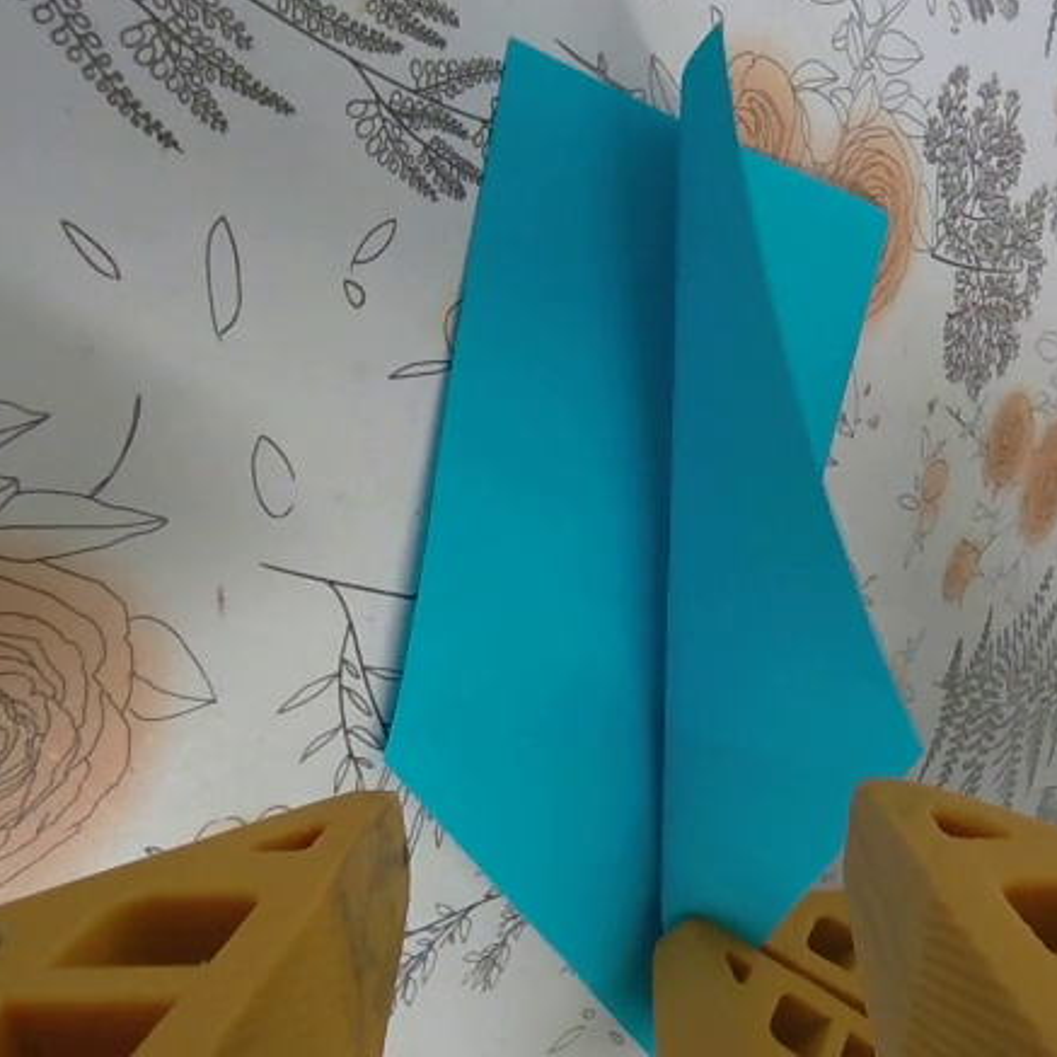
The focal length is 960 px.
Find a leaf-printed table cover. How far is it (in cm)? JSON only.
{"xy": [163, 156], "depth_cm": 9.9}
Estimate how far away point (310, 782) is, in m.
0.13
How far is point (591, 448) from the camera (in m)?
0.15
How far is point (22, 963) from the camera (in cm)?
6.2
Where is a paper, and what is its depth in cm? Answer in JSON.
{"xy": [642, 639], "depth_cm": 16.9}
